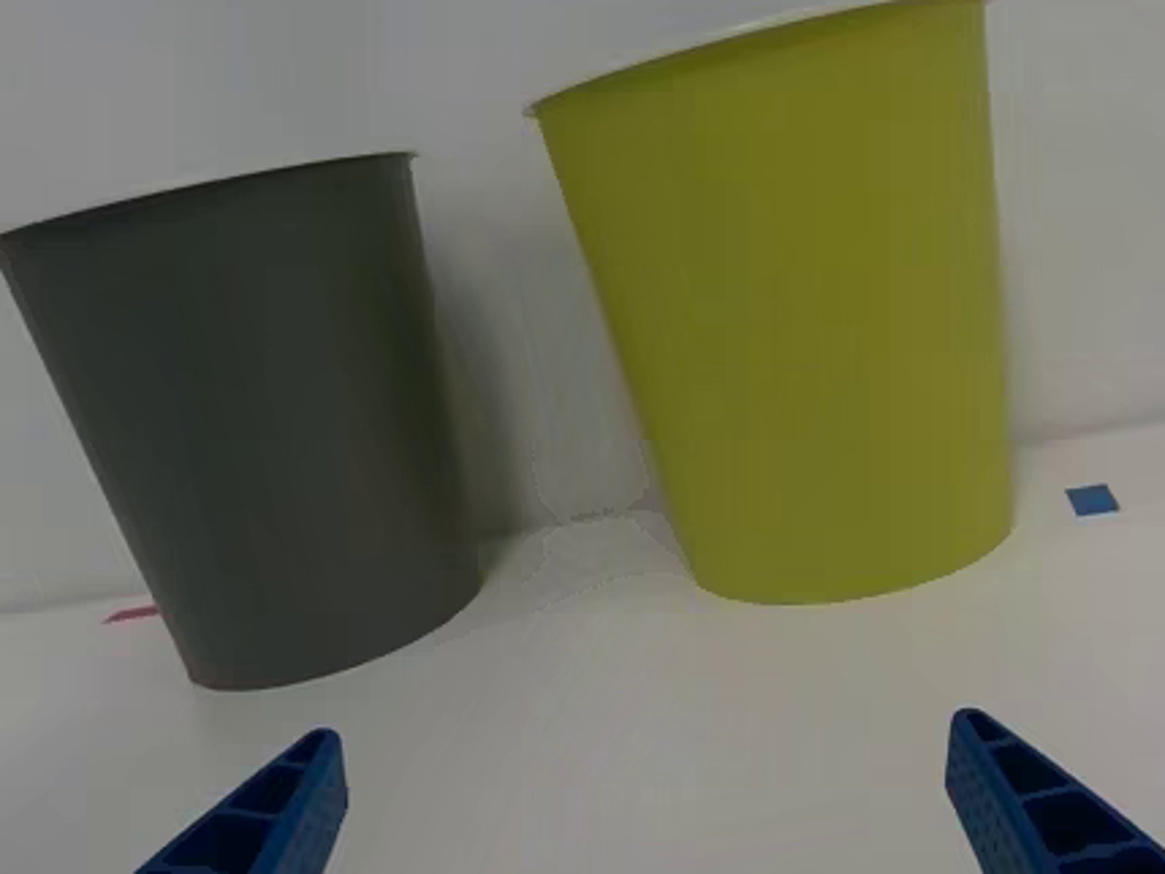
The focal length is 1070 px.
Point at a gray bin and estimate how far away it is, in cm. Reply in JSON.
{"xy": [256, 416], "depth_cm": 46.8}
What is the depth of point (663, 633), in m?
0.467
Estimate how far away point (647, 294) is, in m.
0.445
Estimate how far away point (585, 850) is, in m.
0.322
